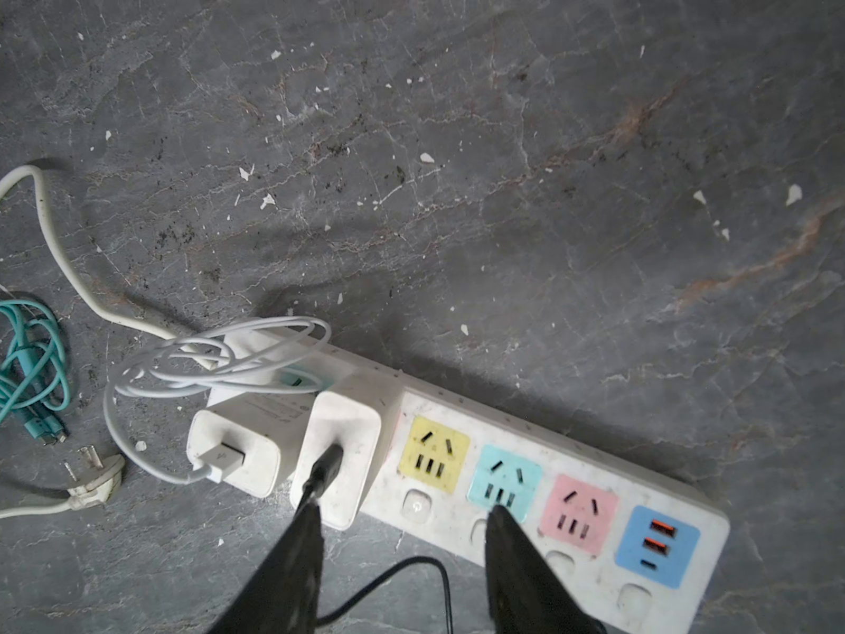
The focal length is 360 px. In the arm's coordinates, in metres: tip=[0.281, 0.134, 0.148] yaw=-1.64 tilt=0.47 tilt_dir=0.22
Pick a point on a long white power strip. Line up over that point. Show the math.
Long white power strip: pixel (454, 507)
Spot straight below the gripper: (438, 409)
Offset right in the picture ~ 0.010 m
Offset up in the picture ~ -0.053 m
Picture right, in the arm's axes = (cos(yaw), sin(yaw)) = (cos(-1.64), sin(-1.64)) = (-0.069, -0.998)
Picture up, in the arm's axes = (-sin(yaw), cos(yaw)) = (0.998, -0.069)
Move = offset right * picture right + offset up * picture up = 0.010 * (-0.069, -0.998) + (-0.053) * (0.998, -0.069) = (-0.054, -0.006) m
Target = tip + move = (0.281, 0.134) + (-0.054, -0.006) = (0.227, 0.128) m
Distance to move = sqrt((-0.054)**2 + (-0.006)**2) = 0.054 m
Lined up to begin with (within 0.02 m)? 0.054 >= 0.02, so no
